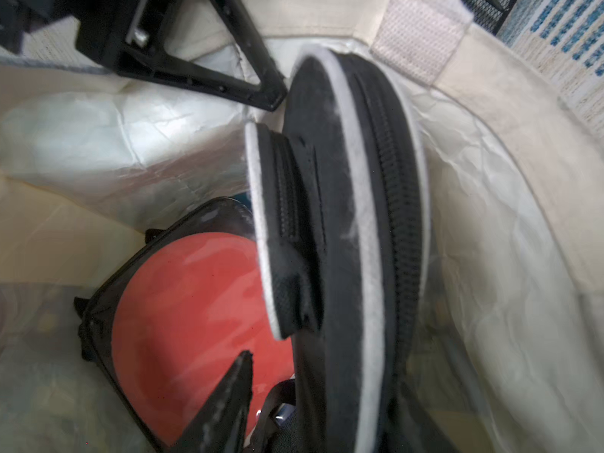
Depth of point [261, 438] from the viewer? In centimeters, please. 19.4 centimeters
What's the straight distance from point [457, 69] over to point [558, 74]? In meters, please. 0.340 meters
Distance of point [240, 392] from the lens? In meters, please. 0.072 meters
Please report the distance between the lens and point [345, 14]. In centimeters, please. 12.0 centimeters
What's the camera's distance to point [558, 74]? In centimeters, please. 30.9 centimeters
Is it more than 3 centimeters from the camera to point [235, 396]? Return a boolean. true
